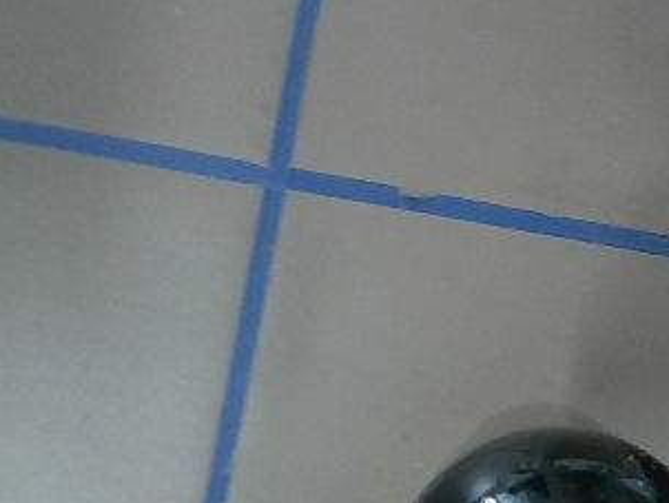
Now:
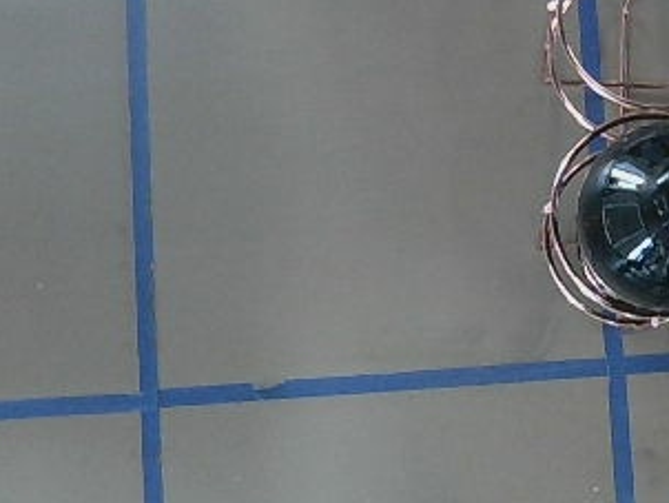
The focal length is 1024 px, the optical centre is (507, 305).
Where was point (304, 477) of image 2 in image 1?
[433, 308]
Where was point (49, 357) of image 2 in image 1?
[168, 97]
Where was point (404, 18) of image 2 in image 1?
out of view
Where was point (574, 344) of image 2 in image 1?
out of view
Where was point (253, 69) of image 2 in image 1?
out of view
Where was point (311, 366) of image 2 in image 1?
[469, 186]
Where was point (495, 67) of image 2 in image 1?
out of view
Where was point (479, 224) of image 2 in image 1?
out of view
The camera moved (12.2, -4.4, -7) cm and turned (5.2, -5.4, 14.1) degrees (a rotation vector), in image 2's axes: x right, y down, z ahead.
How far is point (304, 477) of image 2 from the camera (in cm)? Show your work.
In image 1: (433, 308)
Lens distortion: small
Corrected for the turn = (433, 308) rotated by (-5.2, 5.4, -14.1) degrees = (543, 406)
Shift in x = 543 - 304 = 239 px
Pixels from centre = 543 - 507 = 36 px
Depth = (focal length * move right - pixels from centre * move ahead) / shift = (1024 * 12.2 - 36 * (-7)) / 239 = (12492.8 - (-252)) / 239 = 12744.8 / 239 = 53.3 cm
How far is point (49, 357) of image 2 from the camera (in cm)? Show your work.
In image 1: (168, 97)
Lens distortion: small
Corrected for the turn = (168, 97) rotated by (-5.2, 5.4, -14.1) degrees = (247, 269)
Shift in x = 247 - 49 = 198 px
Pixels from centre = 247 - 507 = -260 px
Depth = (focal length * move right - pixels from centre * move ahead) / shift = (1024 * 12.2 - (-260) * (-7)) / 198 = (12492.8 - 1820) / 198 = 10672.8 / 198 = 53.9 cm
